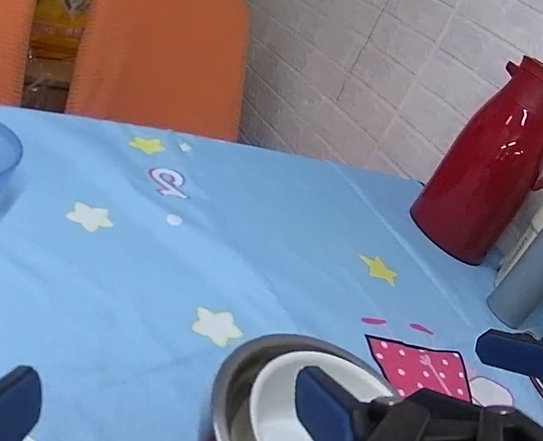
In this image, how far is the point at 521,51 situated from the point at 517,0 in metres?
0.09

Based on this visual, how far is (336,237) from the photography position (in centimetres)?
55.7

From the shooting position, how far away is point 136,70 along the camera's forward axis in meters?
0.94

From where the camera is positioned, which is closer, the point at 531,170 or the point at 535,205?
the point at 531,170

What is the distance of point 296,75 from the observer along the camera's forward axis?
115.8 centimetres

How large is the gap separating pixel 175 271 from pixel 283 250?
0.13 meters

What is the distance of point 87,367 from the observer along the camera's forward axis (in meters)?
0.27

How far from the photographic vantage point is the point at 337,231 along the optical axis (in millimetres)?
572

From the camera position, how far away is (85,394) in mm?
257

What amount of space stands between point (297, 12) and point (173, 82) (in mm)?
390

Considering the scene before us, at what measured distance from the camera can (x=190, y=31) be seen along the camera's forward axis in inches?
38.41

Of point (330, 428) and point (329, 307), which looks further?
point (329, 307)

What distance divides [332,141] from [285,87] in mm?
219

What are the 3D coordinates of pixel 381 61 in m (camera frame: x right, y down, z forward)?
(0.221, -0.307, 0.960)

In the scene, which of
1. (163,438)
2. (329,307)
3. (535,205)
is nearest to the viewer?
(163,438)

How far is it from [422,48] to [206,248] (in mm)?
662

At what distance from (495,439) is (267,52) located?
126.0 cm

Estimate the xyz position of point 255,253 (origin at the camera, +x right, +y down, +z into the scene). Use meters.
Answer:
(-0.014, 0.029, 0.455)

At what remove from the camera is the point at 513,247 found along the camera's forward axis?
0.70 metres

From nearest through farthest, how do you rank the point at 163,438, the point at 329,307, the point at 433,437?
the point at 433,437
the point at 163,438
the point at 329,307

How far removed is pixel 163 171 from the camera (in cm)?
49.5

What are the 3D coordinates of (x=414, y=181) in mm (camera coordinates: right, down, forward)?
(249, -69, 872)

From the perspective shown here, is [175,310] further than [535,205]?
No
